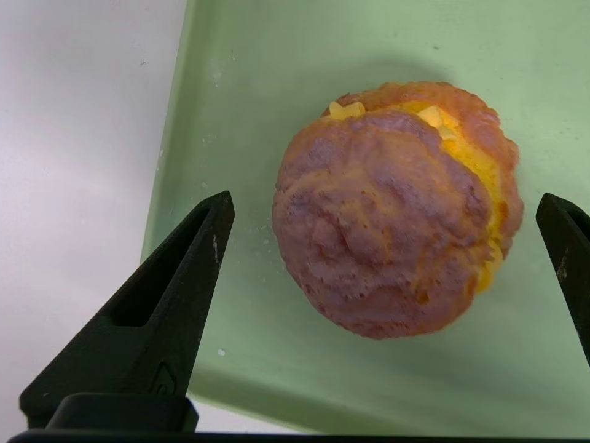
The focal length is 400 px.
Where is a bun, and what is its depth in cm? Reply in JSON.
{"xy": [391, 209], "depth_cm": 9.2}
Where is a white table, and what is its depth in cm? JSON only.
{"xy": [44, 154], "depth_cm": 15.6}
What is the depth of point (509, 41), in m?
0.136
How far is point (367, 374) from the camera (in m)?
0.163
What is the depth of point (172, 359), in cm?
7.9
